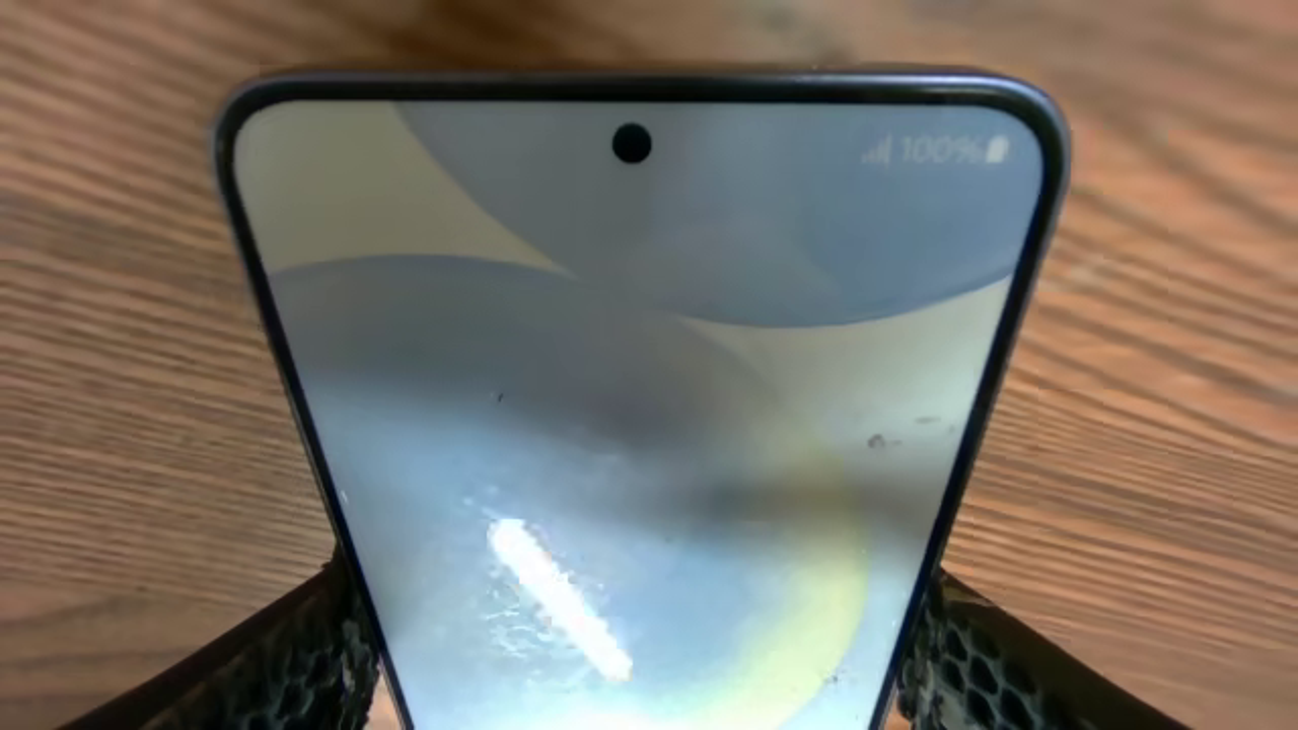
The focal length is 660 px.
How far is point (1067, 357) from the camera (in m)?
0.14
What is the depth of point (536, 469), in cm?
7.7
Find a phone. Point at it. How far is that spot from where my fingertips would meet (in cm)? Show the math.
Where the fingertips would meet: at (644, 599), depth ≈ 9.5 cm
Phone: at (641, 293), depth ≈ 6.5 cm
Forward = object depth - fingertip depth = 6.5 - 9.5 = -3.0 cm
Right of the fingertips ≈ 0.0 cm
Down from the fingertips ≈ -4.1 cm
Distance = √(forward² + right² + down²) = √((-3.0)² + 0.0² + (-4.1)²) = 5.1 cm
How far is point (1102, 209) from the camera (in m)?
0.12
